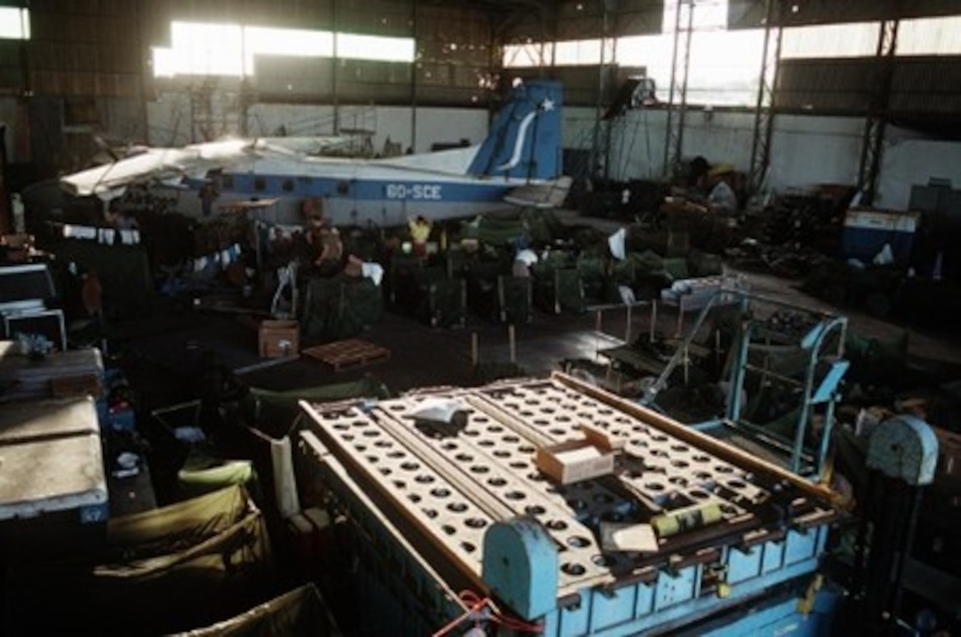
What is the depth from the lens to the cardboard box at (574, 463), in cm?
348.6
